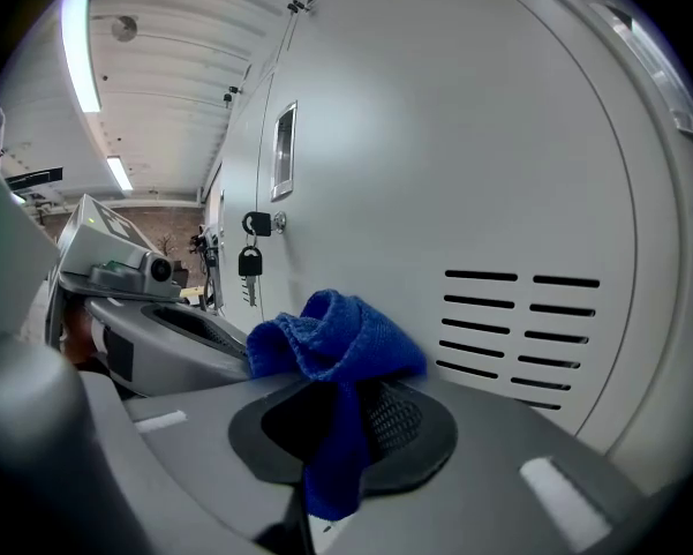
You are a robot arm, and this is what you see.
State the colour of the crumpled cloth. Bright blue
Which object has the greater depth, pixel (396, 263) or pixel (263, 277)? pixel (263, 277)
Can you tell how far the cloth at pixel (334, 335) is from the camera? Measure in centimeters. 7.9 centimeters
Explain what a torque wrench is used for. A torque wrench is used to tighten a bolt or nut to a specific torque.
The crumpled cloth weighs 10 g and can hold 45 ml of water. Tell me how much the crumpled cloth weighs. The cloth weighs 10 g.
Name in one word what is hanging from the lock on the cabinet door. Keys
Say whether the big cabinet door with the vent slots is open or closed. The cabinet door is closed.
